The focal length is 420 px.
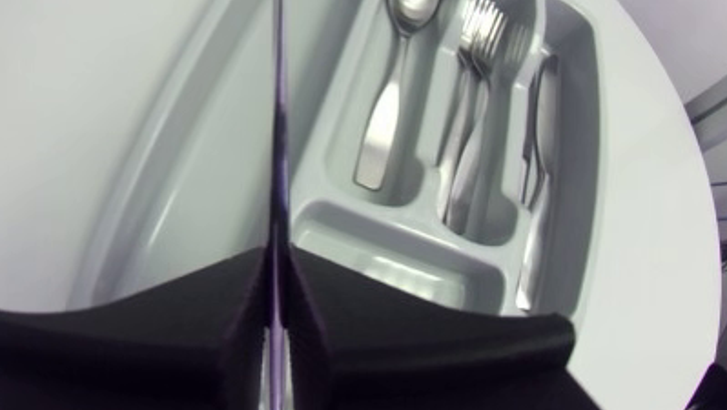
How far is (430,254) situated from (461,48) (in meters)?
0.168

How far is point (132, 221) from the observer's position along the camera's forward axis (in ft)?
0.633

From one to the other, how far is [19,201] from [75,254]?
5.6 centimetres

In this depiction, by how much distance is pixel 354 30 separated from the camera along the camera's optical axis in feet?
0.752

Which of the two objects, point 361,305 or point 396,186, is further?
point 396,186

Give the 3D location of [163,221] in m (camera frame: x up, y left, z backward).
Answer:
(-0.012, 0.115, -0.220)

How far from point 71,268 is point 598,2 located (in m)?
0.593

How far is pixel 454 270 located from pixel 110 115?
9.40 inches

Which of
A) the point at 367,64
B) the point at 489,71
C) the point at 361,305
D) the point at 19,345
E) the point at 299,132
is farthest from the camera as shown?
the point at 489,71

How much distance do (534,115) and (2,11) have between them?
44.6 cm

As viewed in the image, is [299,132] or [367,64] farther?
[367,64]

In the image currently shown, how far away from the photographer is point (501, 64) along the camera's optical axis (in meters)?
0.310

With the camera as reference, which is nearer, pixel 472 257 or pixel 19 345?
pixel 19 345

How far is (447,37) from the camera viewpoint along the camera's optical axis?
27.7 cm

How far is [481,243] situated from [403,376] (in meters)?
0.226

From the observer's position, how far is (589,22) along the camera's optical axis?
299mm

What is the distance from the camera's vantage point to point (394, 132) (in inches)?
10.85

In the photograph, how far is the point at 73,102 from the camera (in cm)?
22.0

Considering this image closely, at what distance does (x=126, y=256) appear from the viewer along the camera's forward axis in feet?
0.650

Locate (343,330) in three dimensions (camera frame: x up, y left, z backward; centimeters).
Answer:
(-1.7, 0.2, -5.4)

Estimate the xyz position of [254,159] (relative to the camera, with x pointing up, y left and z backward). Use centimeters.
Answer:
(2.7, 6.6, -24.5)

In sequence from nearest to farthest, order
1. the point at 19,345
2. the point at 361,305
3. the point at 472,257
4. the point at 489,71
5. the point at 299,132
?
the point at 19,345
the point at 361,305
the point at 472,257
the point at 299,132
the point at 489,71

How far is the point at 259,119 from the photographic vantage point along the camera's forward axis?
25.3 centimetres
